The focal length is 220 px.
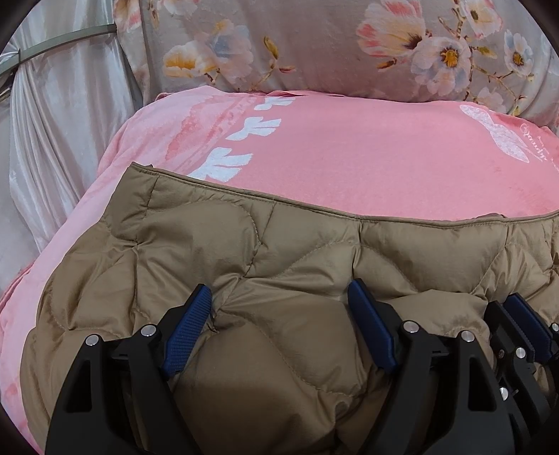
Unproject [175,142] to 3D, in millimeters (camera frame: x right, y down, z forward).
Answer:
(-223, -181, 406)

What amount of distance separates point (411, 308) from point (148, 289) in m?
0.145

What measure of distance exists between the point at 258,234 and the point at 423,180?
222 mm

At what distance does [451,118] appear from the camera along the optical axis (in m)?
0.335

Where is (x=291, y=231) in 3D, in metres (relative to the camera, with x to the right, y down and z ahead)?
(0.007, 0.002, 0.124)

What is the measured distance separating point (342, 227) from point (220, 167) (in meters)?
0.242

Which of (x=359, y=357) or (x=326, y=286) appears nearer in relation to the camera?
(x=359, y=357)

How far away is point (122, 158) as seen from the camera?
1.317 ft

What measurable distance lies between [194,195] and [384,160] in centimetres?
24.7

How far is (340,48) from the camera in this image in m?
0.376

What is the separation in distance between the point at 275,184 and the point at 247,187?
0.036 m

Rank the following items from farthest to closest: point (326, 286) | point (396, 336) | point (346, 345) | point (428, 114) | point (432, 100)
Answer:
point (432, 100) > point (428, 114) > point (326, 286) > point (346, 345) > point (396, 336)

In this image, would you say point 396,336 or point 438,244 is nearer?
point 396,336

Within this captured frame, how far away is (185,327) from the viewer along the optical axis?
3.09 inches

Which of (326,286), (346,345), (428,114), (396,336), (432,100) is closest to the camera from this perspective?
(396,336)

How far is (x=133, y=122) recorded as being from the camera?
444 mm

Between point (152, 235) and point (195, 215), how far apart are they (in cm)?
3.7

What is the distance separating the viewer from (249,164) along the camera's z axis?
306 mm

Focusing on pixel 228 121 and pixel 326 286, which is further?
pixel 228 121

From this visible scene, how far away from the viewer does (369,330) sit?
0.267ft

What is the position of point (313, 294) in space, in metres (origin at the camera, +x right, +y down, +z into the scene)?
(0.018, 0.036, 0.113)

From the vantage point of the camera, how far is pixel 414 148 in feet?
0.897

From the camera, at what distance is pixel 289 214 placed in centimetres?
12.9
